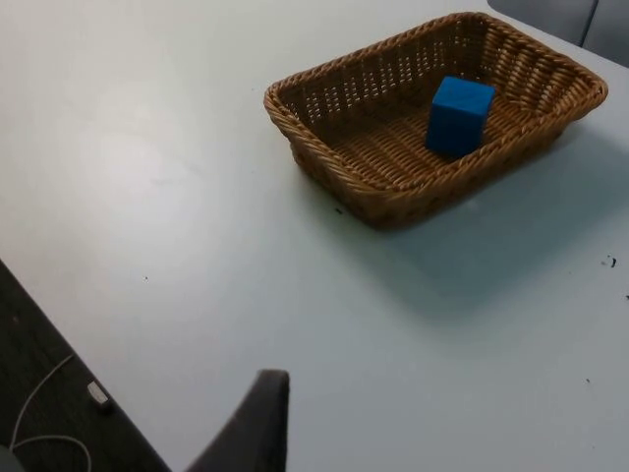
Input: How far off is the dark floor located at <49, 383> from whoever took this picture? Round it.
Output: 125 cm.
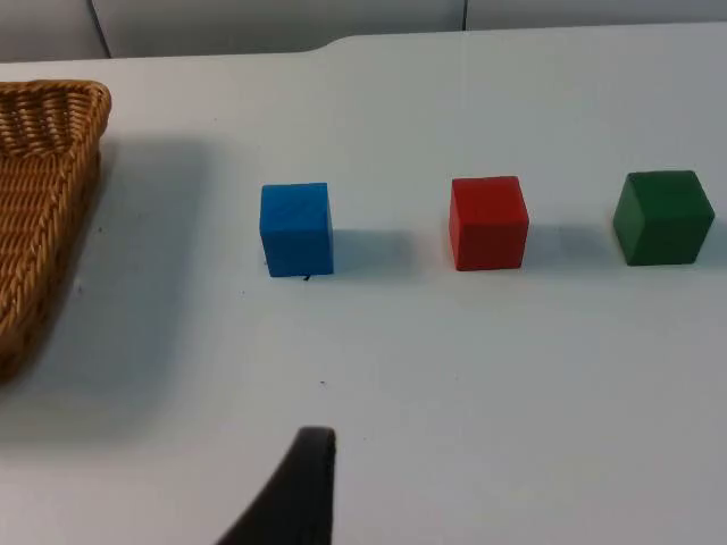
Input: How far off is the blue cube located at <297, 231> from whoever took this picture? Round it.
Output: 47 cm.
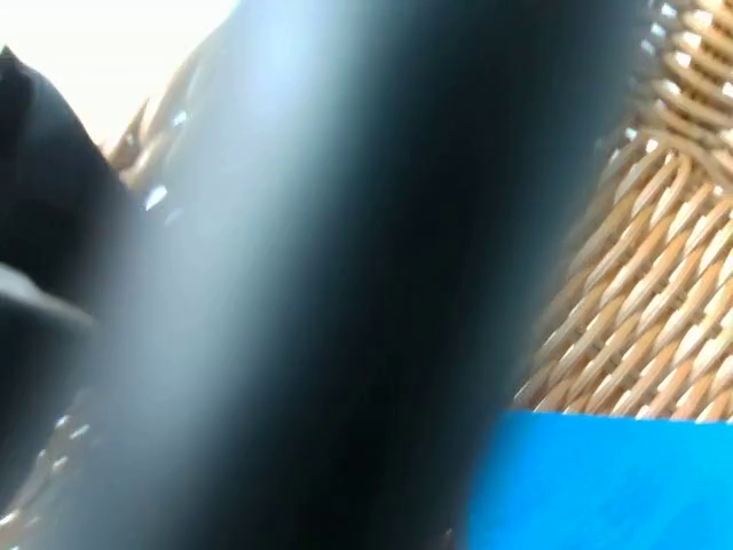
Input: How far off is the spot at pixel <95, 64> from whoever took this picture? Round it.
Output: 31 cm.
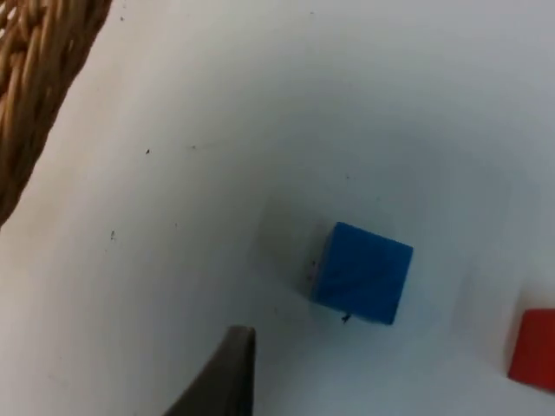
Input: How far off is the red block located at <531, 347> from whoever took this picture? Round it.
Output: 32 cm.
